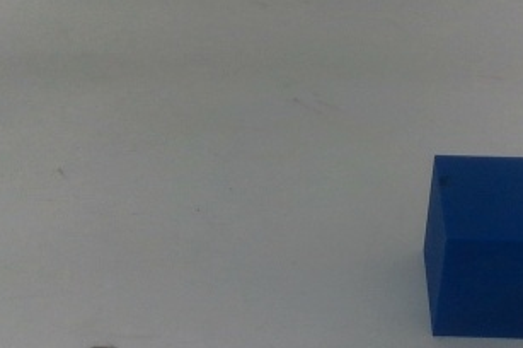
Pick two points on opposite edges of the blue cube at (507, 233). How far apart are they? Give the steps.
True span ≈ 7.0 cm
Edge pixels: (505, 336), (509, 157)
Span in pixels = √((509 − 505)² + (336 − 157)²) = 179 px
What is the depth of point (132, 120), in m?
0.419
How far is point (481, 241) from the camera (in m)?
0.272
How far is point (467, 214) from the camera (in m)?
0.281
